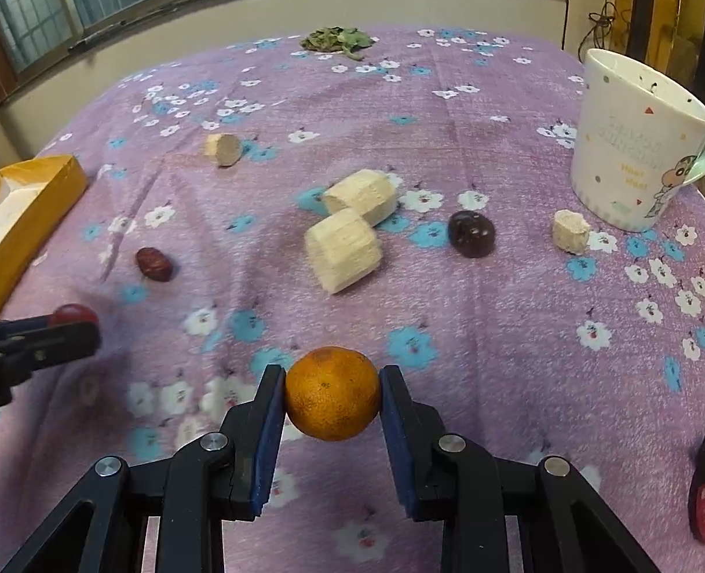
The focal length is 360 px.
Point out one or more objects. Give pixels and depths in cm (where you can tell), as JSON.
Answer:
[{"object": "cloth", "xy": [505, 313], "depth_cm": 16.9}, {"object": "white mug", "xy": [639, 150]}, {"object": "orange", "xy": [332, 394], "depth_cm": 10.2}, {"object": "dark round fruit", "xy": [471, 234], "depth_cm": 18.1}, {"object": "tomato", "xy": [72, 313], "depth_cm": 14.3}]

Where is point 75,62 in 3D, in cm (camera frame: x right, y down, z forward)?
(-121.6, -101.2, 98.4)

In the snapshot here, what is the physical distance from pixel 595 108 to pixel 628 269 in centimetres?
10.2

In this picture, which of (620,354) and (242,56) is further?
(242,56)

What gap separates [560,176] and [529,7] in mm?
1175

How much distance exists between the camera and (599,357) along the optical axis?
0.15m

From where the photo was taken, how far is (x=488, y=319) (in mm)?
167

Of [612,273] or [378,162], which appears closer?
[612,273]

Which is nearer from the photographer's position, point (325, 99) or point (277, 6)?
point (325, 99)

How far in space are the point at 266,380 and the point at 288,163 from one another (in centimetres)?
19.8

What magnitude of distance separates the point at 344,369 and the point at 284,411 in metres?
0.02

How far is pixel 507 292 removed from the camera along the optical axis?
17.6 cm

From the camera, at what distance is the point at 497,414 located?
139mm

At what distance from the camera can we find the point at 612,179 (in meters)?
0.18

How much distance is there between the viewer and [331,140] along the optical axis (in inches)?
10.81

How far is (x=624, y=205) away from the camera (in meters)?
0.18

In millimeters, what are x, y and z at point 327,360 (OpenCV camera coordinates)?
(-8, 23, 109)

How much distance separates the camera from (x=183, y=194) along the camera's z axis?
251mm
